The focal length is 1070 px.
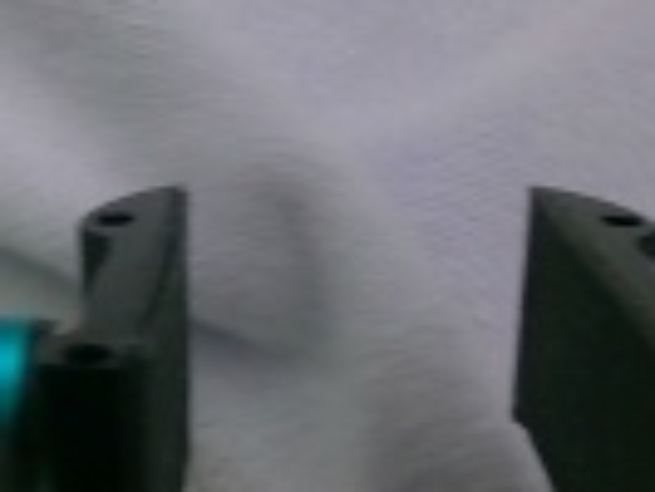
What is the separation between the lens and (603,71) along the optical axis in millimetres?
186

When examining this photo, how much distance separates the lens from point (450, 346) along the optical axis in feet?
0.49

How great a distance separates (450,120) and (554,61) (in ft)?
0.07

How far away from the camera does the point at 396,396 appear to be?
0.14 meters

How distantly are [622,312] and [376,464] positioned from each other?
0.06m

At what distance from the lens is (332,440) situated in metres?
0.14

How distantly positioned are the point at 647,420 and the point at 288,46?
12.5cm

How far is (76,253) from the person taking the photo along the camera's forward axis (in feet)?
0.53

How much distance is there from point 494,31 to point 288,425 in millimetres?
87

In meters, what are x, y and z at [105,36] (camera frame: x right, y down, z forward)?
(-0.039, -0.036, 0.183)

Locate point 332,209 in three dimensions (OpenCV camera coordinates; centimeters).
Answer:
(0.0, -0.6, 16.5)

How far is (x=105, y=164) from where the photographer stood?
0.568 ft

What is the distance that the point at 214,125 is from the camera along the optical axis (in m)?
0.17

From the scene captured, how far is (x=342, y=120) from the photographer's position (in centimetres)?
18.4

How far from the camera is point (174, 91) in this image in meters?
0.18

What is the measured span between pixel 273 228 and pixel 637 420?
8.9 cm

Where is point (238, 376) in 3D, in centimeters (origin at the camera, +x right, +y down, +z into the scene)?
(-1.3, 1.9, 15.8)

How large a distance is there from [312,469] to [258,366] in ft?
0.07
